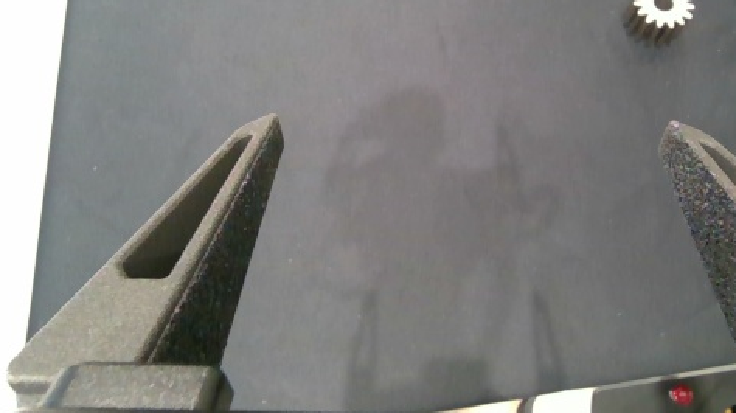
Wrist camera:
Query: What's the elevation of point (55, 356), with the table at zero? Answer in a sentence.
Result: It's 26.3 centimetres up.
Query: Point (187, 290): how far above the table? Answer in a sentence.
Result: Its height is 25.6 centimetres.
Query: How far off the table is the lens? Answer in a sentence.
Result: It's 33.3 centimetres up.
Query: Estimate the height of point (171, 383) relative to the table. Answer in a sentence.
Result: It's 26.6 centimetres up.
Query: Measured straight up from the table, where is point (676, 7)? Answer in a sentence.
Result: Its height is 2.5 centimetres.
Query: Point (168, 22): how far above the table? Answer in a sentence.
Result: It's 0.0 centimetres up.
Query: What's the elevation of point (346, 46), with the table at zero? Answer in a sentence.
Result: Its height is 0.0 centimetres.
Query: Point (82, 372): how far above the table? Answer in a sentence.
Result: Its height is 26.6 centimetres.
